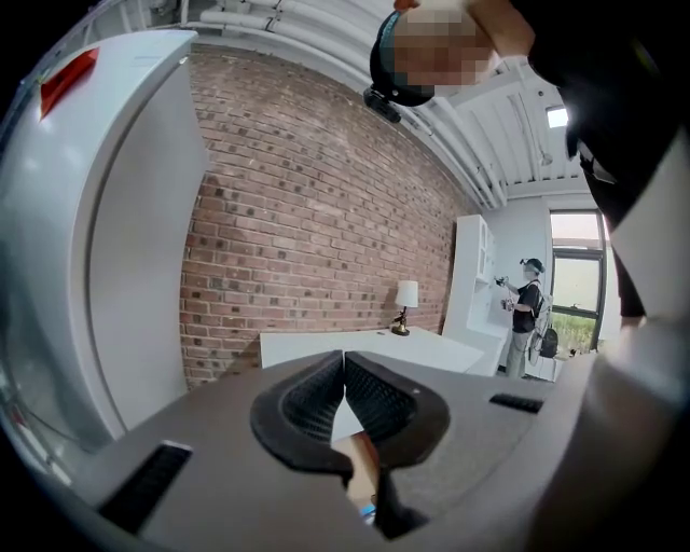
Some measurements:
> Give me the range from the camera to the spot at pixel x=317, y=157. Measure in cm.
Around 81.1 centimeters.
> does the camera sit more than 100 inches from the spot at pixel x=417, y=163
No.
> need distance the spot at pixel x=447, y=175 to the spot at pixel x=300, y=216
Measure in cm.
My estimate is 191.1 centimeters.
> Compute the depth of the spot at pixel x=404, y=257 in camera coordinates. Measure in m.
It's 1.231 meters away.
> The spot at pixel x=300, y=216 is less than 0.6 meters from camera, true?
No.
